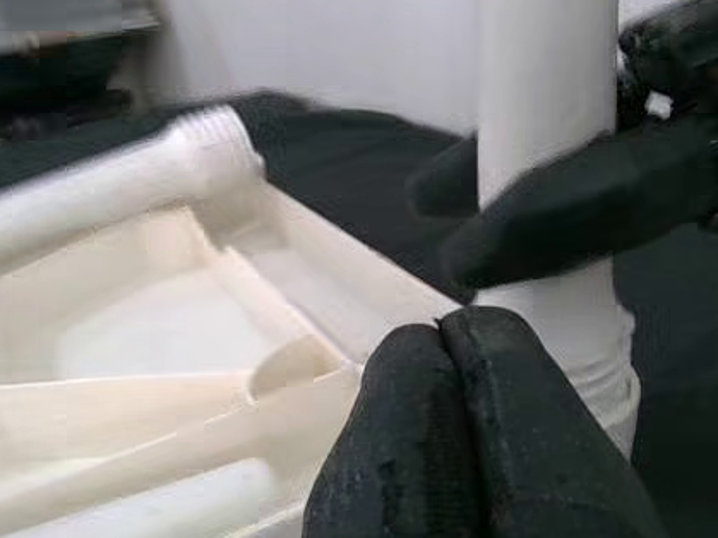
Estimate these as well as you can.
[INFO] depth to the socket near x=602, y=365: 20.9 cm
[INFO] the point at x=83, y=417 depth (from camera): 24.8 cm
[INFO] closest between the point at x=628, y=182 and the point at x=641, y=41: the point at x=628, y=182
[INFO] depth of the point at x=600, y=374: 21.0 cm
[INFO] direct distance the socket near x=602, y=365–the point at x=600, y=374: 0.3 cm
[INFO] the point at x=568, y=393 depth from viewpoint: 7.3 cm
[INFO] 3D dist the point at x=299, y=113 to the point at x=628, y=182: 65.4 cm
